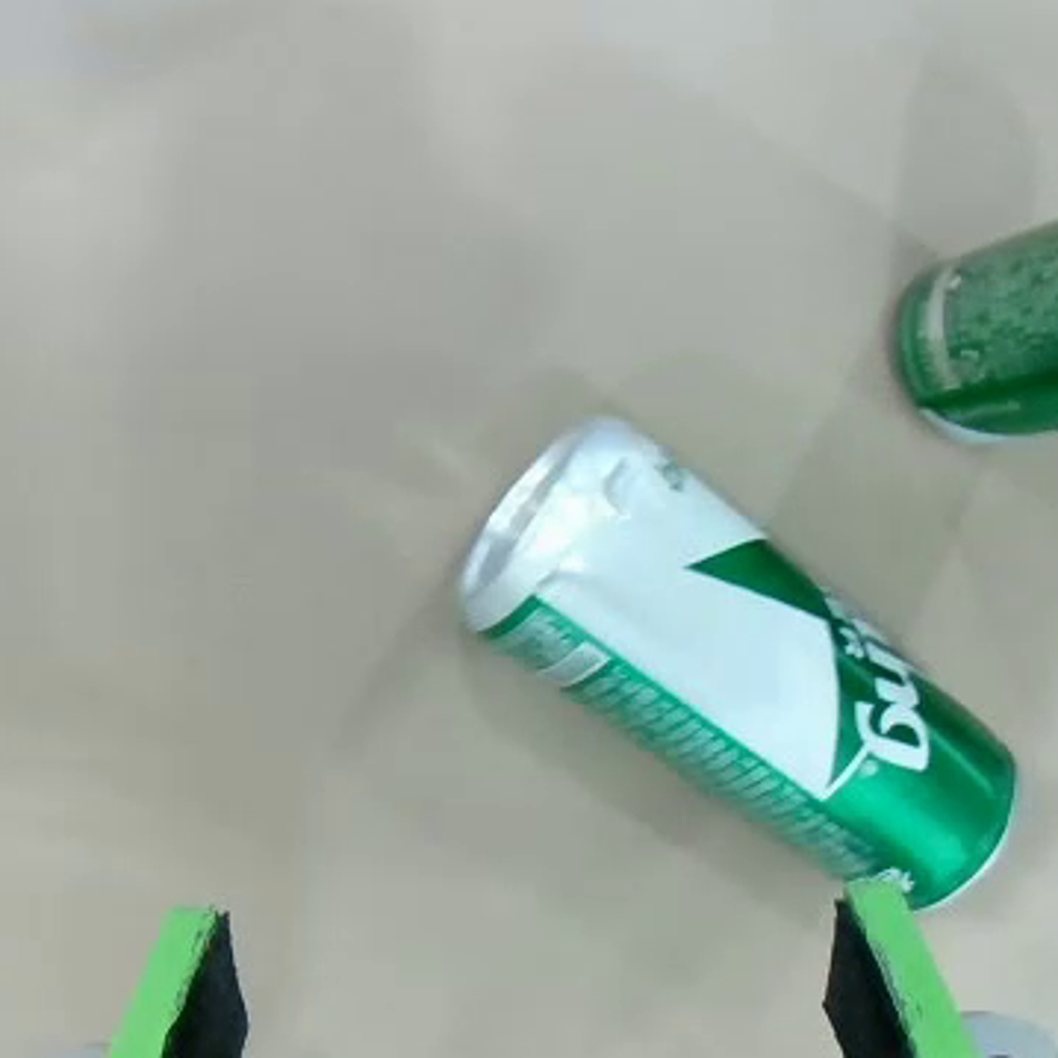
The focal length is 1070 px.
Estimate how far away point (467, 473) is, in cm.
23.6
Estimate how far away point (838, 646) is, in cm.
21.2
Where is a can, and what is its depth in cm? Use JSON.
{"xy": [617, 579], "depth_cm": 19.8}
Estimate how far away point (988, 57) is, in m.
0.29
